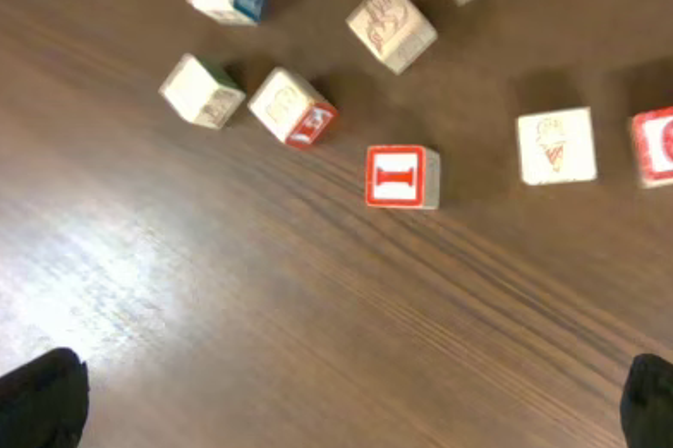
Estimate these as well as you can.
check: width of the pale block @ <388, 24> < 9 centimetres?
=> yep
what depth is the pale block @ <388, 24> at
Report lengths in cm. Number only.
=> 28.4
